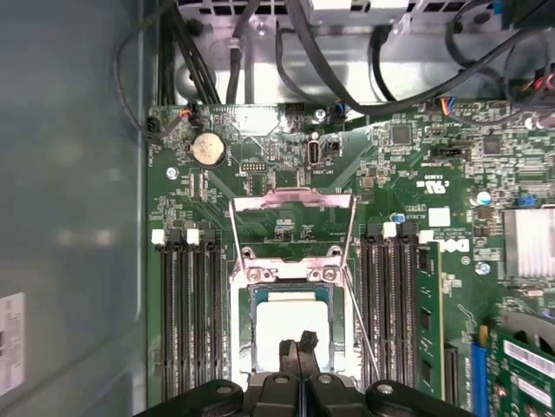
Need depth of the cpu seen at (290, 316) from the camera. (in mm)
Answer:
207 mm
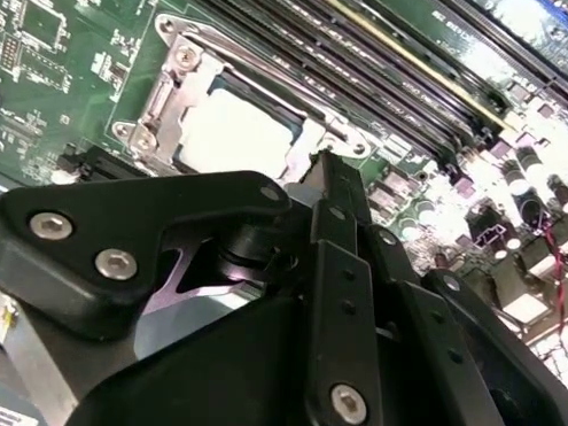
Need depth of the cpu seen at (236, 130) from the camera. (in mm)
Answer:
198 mm
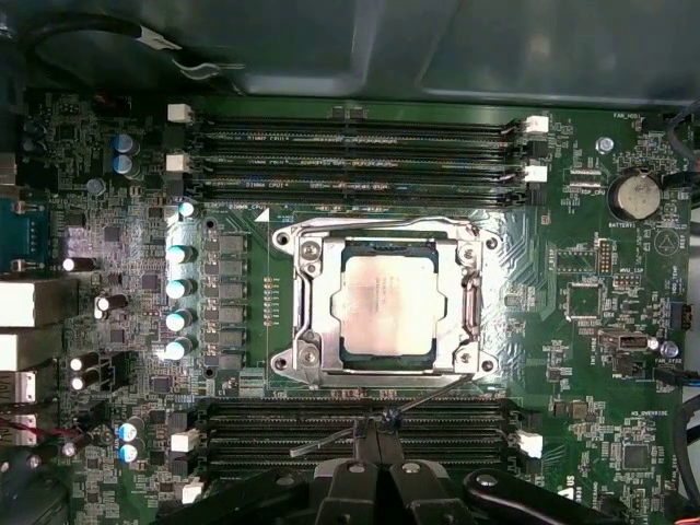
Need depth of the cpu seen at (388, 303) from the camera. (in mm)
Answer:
190 mm
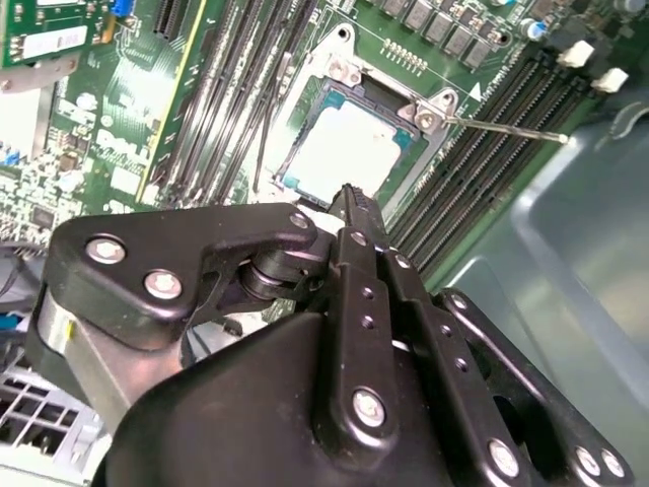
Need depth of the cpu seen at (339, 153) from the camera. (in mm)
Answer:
194 mm
